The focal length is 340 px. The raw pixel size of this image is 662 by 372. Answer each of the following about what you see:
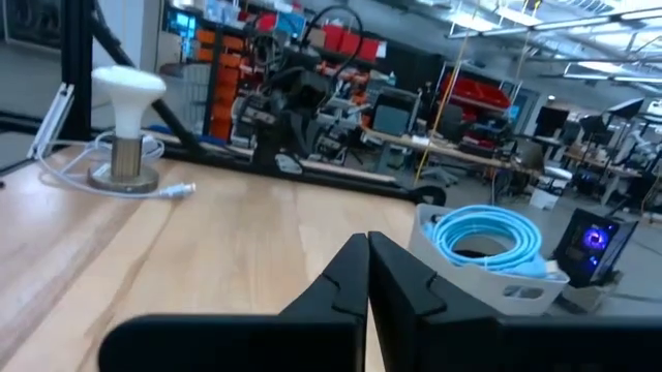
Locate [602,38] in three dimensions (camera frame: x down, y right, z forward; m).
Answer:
(-2.056, 3.727, 4.607)

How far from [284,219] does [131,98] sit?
286 millimetres

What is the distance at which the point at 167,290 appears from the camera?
338 mm

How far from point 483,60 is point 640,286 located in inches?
136.70

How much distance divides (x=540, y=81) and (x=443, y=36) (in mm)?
1587

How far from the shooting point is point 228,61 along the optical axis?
2.52m

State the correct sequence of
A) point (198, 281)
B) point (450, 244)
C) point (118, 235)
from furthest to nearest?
point (450, 244)
point (118, 235)
point (198, 281)

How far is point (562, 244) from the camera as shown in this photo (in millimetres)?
2338

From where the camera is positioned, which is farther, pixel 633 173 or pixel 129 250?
pixel 633 173

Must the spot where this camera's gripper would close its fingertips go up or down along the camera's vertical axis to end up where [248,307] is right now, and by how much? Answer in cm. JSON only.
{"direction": "down", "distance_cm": 10.7}

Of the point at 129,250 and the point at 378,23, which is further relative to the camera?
the point at 378,23

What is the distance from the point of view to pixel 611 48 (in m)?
4.61

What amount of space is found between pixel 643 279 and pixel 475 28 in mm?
3702

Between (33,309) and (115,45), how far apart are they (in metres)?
0.50

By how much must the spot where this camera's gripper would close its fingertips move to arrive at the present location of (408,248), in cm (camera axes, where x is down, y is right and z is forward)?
(8.0, 10.7, 42.3)

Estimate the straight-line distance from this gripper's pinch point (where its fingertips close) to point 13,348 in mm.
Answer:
300

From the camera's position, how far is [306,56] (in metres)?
0.55

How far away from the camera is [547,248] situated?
2892 millimetres

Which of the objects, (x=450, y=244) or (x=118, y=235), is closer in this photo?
(x=118, y=235)

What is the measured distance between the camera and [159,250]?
398 millimetres

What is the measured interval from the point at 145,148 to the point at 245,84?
1981 mm

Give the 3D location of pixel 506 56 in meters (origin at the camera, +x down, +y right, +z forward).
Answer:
(-1.923, 2.539, 4.902)

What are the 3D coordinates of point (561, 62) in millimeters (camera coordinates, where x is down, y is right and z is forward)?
(-1794, 3276, 4788)

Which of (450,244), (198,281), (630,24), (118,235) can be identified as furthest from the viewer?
(630,24)

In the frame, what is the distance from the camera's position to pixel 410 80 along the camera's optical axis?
4.06m

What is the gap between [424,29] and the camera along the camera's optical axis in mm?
4846

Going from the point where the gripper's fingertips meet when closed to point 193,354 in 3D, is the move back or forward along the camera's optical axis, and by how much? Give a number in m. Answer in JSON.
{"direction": "back", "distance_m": 0.073}
